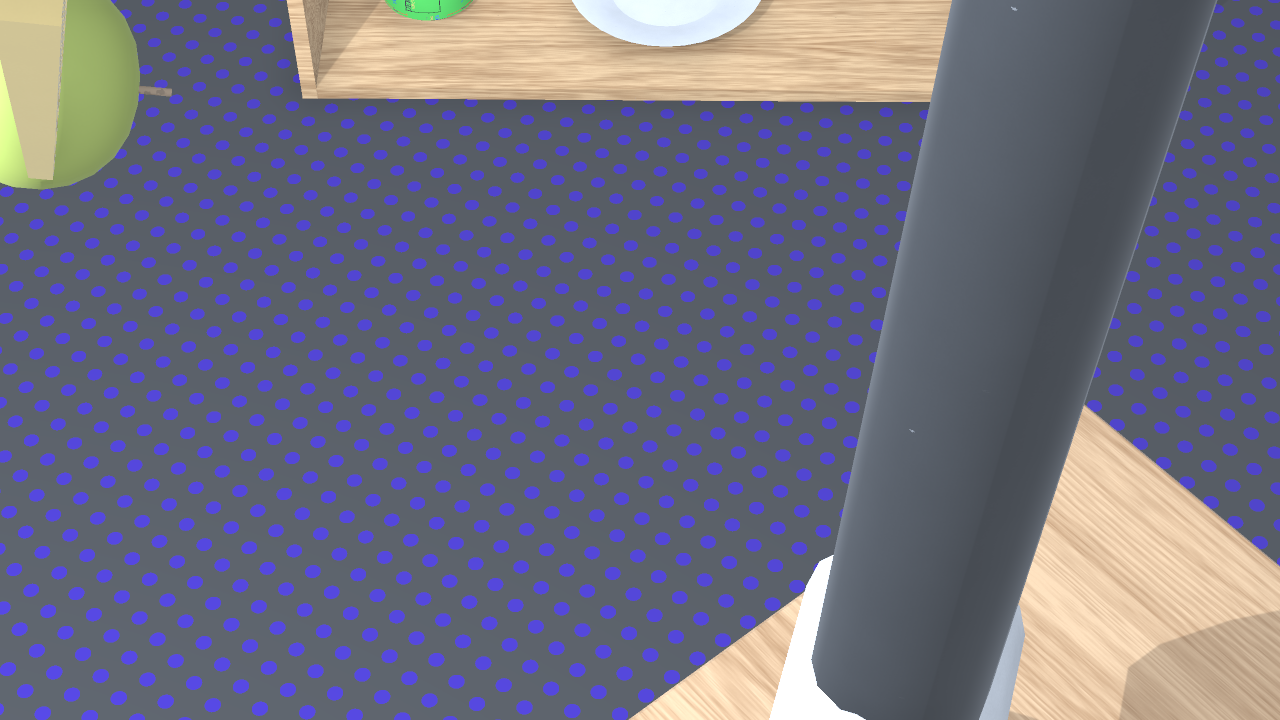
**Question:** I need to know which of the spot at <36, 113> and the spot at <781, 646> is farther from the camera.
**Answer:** The spot at <781, 646>

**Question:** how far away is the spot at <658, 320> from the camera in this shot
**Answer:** 1975 mm

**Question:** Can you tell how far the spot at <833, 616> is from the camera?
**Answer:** 847 mm

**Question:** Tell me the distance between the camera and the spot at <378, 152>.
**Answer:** 2096 mm

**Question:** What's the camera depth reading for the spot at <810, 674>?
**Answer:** 893 mm

